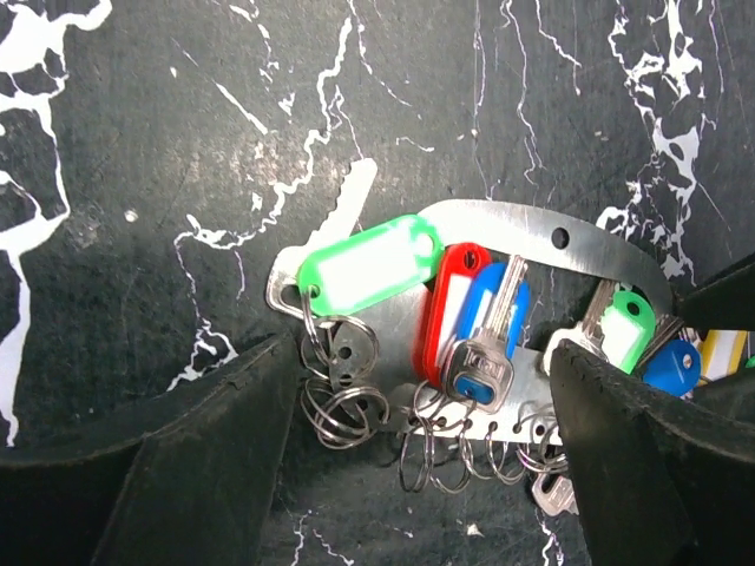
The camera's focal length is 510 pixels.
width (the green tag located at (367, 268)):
21mm.
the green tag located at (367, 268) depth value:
153mm.
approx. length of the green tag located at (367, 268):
44mm.
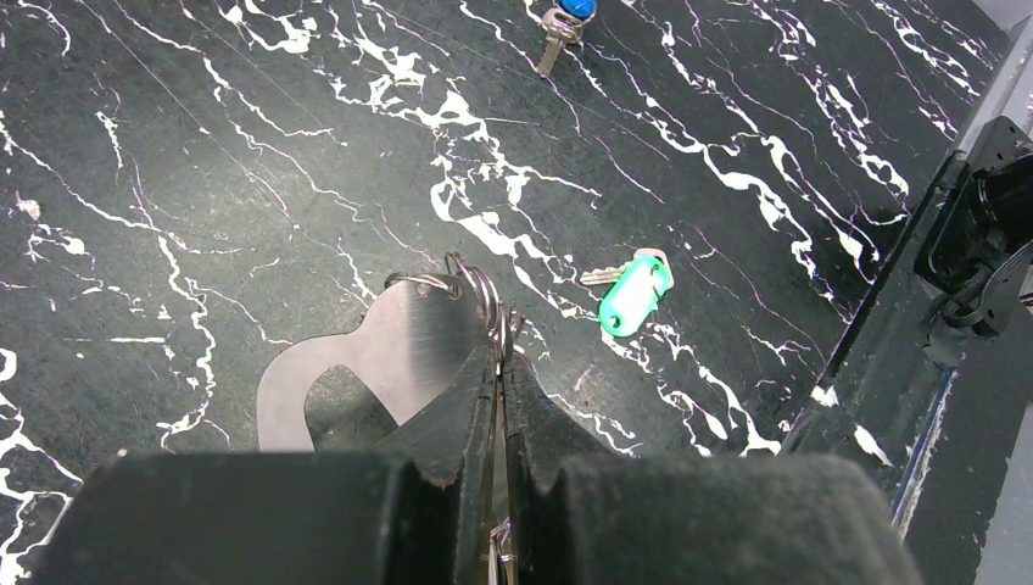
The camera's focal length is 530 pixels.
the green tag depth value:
267mm.
